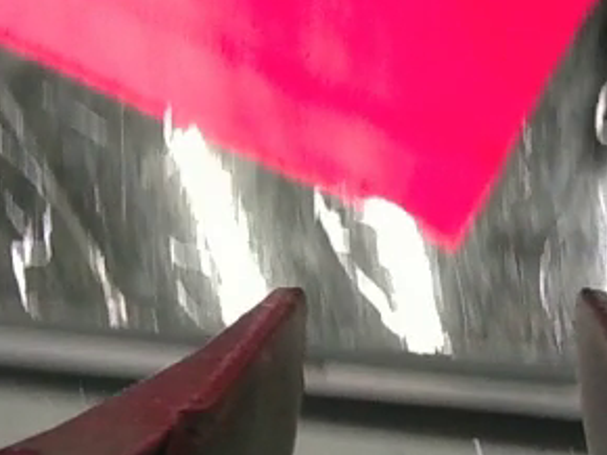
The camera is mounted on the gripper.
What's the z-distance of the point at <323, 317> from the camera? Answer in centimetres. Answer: 20.3 centimetres.
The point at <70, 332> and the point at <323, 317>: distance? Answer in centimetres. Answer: 8.0 centimetres.
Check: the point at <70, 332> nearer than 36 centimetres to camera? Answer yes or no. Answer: Yes.
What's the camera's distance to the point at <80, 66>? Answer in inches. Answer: 6.5 inches.
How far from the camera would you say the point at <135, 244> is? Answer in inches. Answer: 8.1 inches.
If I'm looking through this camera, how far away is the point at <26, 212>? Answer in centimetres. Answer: 20.8 centimetres.
